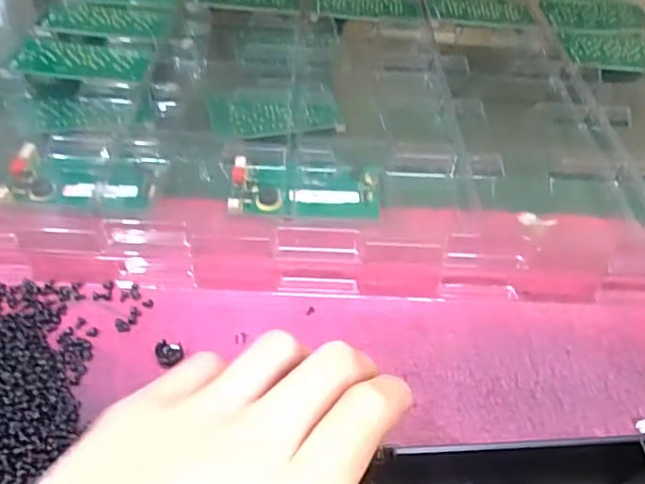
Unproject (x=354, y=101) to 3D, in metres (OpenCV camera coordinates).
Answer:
(0.027, -0.117, 0.464)

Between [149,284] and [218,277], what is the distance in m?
0.042

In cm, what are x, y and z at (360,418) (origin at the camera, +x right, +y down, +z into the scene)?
(1.2, 5.4, 17.1)

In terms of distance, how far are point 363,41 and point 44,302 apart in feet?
1.157

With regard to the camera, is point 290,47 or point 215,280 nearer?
point 215,280

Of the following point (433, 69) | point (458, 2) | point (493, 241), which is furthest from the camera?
point (458, 2)

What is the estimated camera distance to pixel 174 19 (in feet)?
1.658

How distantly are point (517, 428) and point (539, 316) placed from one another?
0.255 ft

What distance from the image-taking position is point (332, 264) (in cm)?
34.9

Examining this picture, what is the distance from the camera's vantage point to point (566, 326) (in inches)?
13.36

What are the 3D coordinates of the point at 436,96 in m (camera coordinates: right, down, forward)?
(0.093, -0.118, 0.452)

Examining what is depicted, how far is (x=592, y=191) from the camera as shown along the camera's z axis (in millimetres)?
423

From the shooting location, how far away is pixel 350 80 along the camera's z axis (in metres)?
0.482

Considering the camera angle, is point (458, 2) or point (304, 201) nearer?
point (304, 201)

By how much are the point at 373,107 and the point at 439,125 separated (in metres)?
0.059

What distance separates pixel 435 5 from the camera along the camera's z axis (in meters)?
0.556

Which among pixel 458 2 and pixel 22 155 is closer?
pixel 22 155

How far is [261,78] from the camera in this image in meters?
0.476

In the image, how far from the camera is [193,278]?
34.2 cm

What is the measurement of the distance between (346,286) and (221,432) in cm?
19.1

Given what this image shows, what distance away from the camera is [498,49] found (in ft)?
1.814

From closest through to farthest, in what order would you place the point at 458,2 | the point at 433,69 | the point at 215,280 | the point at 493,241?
the point at 215,280, the point at 493,241, the point at 433,69, the point at 458,2

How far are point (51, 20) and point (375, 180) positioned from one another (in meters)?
0.312
